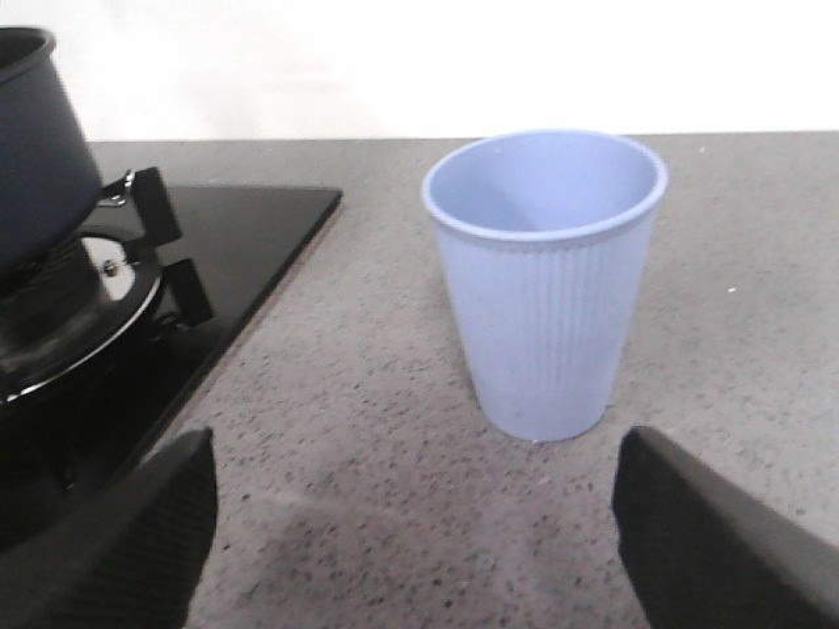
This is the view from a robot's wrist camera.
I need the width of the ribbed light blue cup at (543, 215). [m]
0.070
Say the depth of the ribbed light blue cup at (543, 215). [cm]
27.0
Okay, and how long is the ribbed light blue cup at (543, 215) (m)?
0.120
